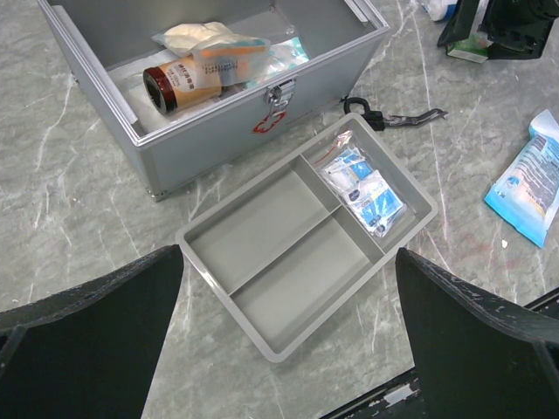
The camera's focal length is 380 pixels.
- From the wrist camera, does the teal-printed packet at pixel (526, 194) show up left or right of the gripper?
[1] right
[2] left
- [1]
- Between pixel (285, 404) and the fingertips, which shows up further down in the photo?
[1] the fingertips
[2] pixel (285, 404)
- [2]
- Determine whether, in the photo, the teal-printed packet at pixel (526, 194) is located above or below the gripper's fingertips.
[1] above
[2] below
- [1]
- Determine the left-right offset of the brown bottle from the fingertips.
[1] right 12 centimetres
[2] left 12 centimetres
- [2]
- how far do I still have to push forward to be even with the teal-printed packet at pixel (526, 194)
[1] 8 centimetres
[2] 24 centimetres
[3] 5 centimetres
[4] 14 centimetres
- [2]
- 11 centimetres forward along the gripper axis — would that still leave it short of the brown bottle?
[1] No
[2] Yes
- [2]
